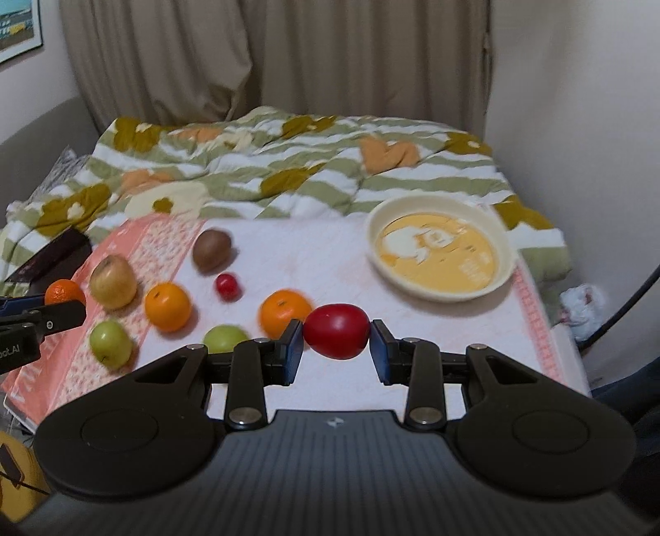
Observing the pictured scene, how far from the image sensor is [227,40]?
3.460 ft

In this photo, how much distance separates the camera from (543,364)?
0.839ft

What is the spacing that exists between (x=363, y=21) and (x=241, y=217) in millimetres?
1049

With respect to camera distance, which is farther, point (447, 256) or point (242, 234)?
point (242, 234)

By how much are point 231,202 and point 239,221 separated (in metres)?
0.400

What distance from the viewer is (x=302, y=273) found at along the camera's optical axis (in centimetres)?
38.0

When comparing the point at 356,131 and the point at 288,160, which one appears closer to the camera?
the point at 288,160

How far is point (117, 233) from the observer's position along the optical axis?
0.446 metres

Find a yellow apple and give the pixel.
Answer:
(112,287)

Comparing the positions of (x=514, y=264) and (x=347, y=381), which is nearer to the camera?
(x=347, y=381)

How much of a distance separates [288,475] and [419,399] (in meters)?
0.036

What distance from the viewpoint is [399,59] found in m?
1.208

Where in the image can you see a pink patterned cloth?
(136,264)

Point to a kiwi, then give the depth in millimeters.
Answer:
(211, 250), 374 millimeters

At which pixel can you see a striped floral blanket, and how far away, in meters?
[289, 165], 0.968 meters

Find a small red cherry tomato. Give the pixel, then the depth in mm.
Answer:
(226, 286), 341 mm

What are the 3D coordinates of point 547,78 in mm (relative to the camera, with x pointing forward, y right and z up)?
(704, 701, 575)

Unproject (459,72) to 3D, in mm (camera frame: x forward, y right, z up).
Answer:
(1211, 607, 875)

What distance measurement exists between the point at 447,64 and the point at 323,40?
59.9cm

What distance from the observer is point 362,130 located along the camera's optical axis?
3.688 feet

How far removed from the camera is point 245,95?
131.9 centimetres

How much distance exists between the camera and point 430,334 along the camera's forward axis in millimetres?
309

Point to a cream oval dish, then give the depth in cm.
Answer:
(441, 248), 39.7 cm
